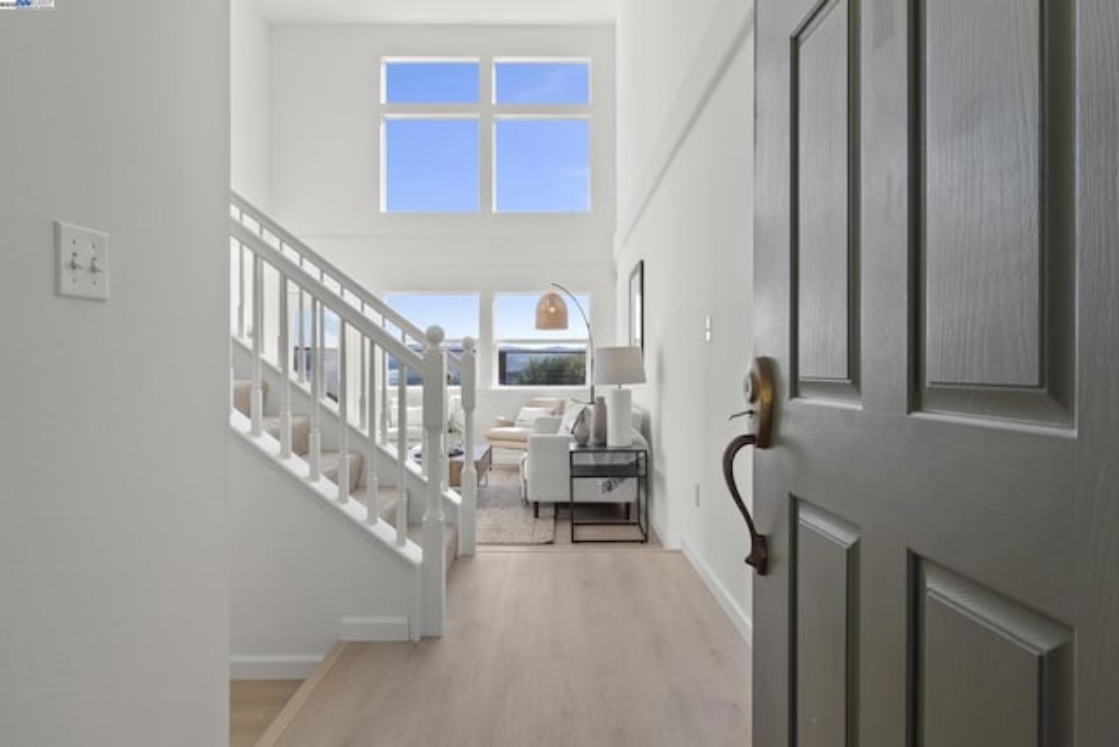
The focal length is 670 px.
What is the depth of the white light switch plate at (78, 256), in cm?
113.6
